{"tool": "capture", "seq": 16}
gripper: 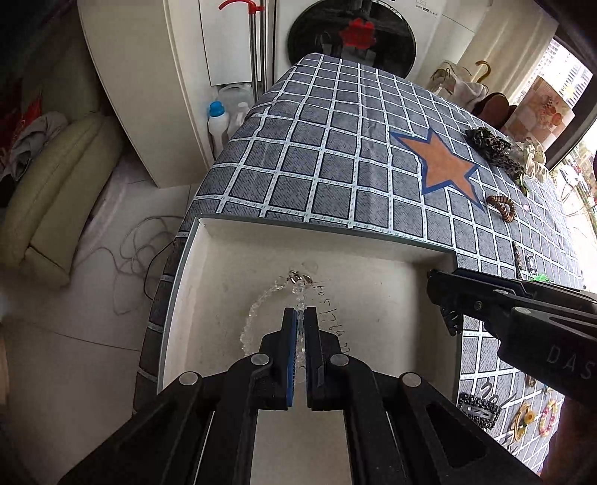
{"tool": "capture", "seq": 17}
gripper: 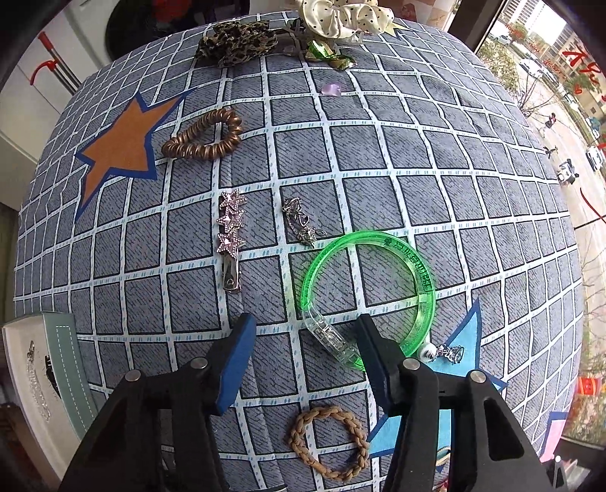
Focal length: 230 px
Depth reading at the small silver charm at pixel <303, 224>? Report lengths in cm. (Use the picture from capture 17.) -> 13.6
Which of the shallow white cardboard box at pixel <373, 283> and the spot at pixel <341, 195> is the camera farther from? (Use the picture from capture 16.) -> spot at pixel <341, 195>
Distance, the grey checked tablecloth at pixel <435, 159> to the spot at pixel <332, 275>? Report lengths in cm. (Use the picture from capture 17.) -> 12.3
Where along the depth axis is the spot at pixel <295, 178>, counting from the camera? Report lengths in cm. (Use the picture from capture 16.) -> 22.1
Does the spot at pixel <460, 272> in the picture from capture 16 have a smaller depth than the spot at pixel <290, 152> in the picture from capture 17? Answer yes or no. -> yes
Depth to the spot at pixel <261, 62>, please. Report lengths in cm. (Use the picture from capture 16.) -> 52.3
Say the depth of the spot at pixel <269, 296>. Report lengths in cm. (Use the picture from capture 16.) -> 16.9
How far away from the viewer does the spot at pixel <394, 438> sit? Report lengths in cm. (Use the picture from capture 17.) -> 11.2
